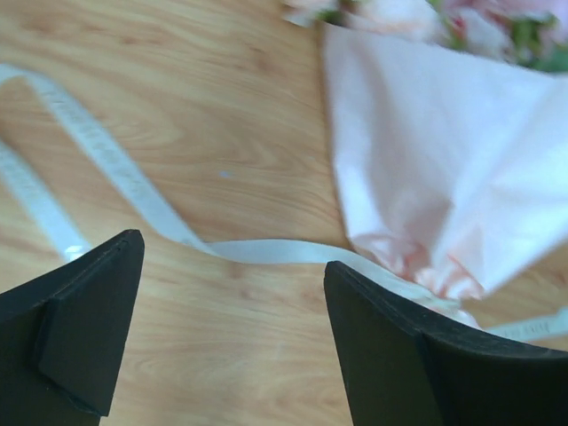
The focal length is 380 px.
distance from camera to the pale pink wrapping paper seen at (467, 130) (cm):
27.0
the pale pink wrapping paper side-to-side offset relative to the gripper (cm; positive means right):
+16.7
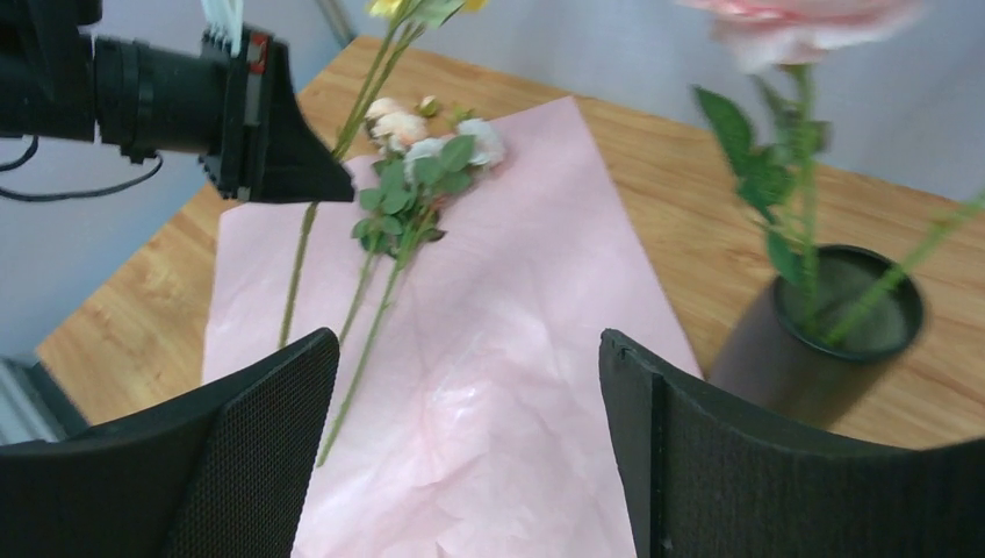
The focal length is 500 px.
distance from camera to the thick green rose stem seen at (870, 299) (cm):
27.1
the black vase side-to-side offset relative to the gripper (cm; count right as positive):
+18.2
